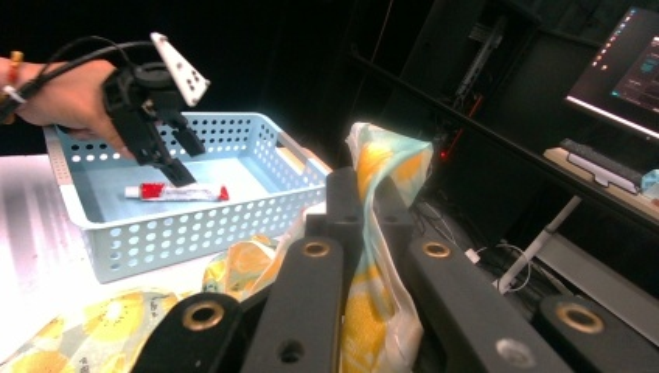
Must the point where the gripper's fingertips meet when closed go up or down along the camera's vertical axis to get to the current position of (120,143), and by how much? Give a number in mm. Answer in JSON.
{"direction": "up", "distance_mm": 51}

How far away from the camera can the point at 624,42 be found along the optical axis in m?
1.207

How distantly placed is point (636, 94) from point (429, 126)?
0.865m

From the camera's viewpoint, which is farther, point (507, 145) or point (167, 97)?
point (507, 145)

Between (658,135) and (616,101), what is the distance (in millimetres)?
175

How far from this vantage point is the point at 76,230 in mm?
360

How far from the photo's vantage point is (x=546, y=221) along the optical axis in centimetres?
148.9

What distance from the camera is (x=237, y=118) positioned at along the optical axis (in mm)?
547

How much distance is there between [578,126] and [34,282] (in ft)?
6.073

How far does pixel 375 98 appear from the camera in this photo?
4.711ft

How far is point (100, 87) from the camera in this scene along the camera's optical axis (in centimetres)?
32.8

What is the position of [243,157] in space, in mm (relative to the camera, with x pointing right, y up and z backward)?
(-149, 49, -587)

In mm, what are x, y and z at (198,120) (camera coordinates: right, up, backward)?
(-196, 99, -506)

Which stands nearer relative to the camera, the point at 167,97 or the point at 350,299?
the point at 350,299

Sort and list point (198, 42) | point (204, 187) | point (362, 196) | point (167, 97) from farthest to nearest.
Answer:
point (198, 42) > point (204, 187) > point (167, 97) > point (362, 196)

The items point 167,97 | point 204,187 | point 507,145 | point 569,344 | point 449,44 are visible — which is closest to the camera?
point 569,344

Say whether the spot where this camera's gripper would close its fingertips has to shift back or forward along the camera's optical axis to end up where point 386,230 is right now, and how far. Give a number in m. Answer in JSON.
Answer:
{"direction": "back", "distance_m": 0.033}

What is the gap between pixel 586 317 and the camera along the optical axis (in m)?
0.055

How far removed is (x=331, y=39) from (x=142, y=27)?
2.379 ft

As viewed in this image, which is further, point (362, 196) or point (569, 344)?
point (362, 196)

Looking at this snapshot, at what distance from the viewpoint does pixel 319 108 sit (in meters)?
1.557

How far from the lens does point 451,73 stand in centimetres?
184.9

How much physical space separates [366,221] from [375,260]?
10 mm

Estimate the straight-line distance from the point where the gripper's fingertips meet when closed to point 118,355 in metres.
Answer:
0.239

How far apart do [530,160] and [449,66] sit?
0.753 m

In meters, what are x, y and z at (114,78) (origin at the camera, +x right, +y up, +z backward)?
(-0.211, 0.106, -0.330)

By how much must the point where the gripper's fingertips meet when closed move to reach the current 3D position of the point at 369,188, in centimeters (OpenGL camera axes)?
(0.2, 0.6, 2.0)
